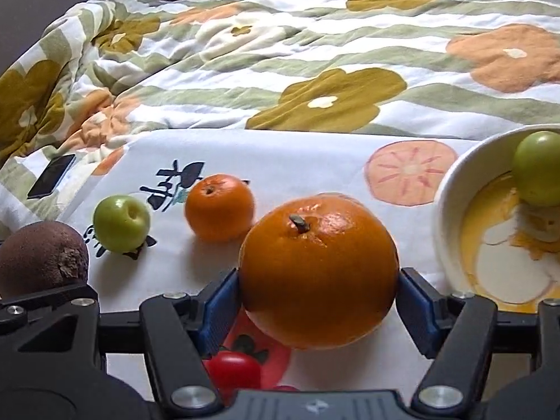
| the small tangerine est. width | 5.7 centimeters |
| proximity winner the green apple vs the small tangerine | the green apple |
| 3D distance between the kiwi at (42, 260) and the green apple at (546, 166) | 30.6 centimeters |
